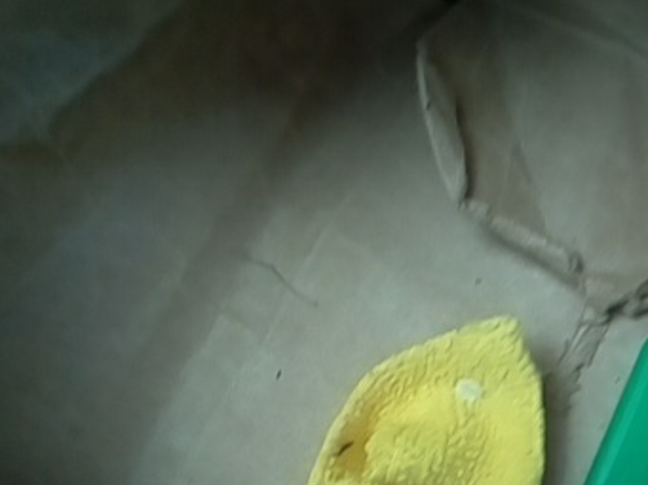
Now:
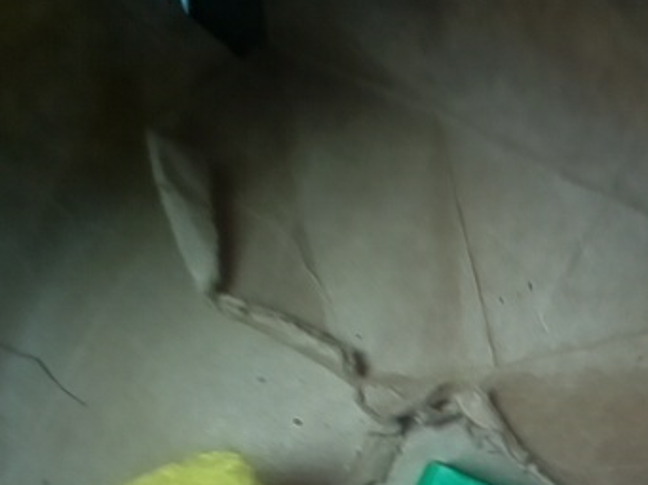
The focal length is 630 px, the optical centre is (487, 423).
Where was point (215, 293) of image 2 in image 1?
[465, 200]
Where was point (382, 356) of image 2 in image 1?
[593, 257]
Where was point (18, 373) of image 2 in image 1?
[252, 278]
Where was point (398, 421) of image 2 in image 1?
[607, 311]
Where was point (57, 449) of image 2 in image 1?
[293, 343]
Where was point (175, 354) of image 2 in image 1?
[400, 260]
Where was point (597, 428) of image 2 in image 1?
out of view
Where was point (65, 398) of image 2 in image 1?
[298, 299]
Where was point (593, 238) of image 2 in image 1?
out of view
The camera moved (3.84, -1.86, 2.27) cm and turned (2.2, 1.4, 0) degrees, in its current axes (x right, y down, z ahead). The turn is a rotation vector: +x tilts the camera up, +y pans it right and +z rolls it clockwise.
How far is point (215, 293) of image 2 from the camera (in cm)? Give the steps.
In image 1: (465, 200)
Lens distortion: small
Without the rotation = (465, 200) rotated by (-2.2, -1.4, 0) degrees = (450, 227)
Parallax in x = 450 - 215 = 235 px
Pixels from centre = 450 - 487 = -37 px
Depth = (focal length · move right - pixels from centre · move ahead) / parallax = (630 · 3.84 - (-37) · 2.27) / 235 = (2419.2 - (-83.99)) / 235 = 2503.19 / 235 = 10.7 cm
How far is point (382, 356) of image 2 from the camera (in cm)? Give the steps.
In image 1: (593, 257)
Lens distortion: small
Without the rotation = (593, 257) rotated by (-2.2, -1.4, 0) degrees = (576, 283)
Parallax in x = 576 - 382 = 194 px
Pixels from centre = 576 - 487 = 89 px
Depth = (focal length · move right - pixels from centre · move ahead) / parallax = (630 · 3.84 - 89 · 2.27) / 194 = (2419.2 - 202.03) / 194 = 2217.17 / 194 = 11.4 cm
